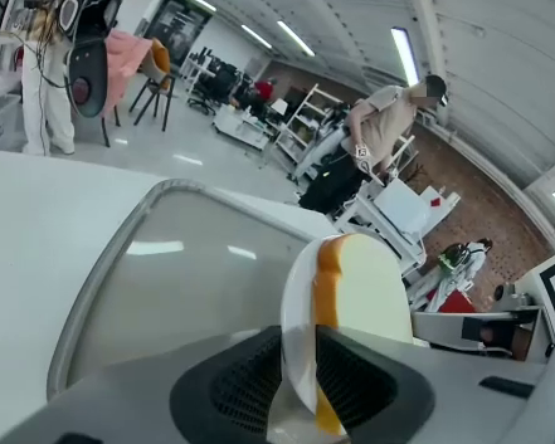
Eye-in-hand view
> please estimate depth for the spot at pixel 225,299
[meters]
0.15 m
> How far into the scene is the spot at pixel 461,310, counting from the camera in meters?
1.97 m
> is the spot at pixel 174,233 closer than 0.3 m to the camera
yes
> How far is the spot at pixel 170,282 to the spot at pixel 442,107 in meters?
4.10 m
